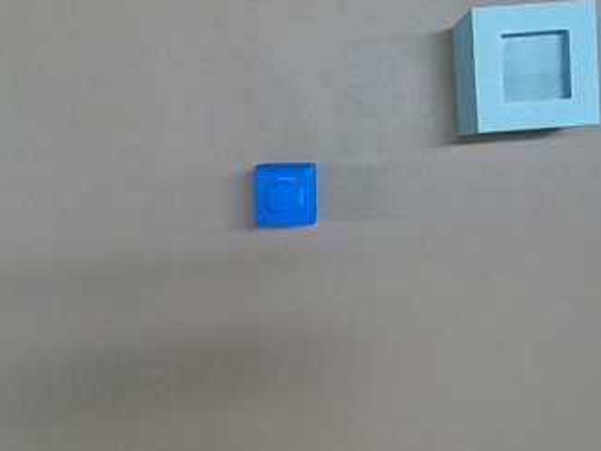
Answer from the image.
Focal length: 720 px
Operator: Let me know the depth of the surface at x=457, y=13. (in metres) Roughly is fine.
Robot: approximately 0.59 m
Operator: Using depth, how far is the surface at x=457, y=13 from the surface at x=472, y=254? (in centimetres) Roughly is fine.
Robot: approximately 20 cm
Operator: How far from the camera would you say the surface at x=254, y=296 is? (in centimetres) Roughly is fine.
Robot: approximately 62 cm
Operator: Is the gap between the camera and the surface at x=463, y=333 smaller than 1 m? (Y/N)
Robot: Y
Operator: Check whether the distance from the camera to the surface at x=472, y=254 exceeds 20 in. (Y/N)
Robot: Y
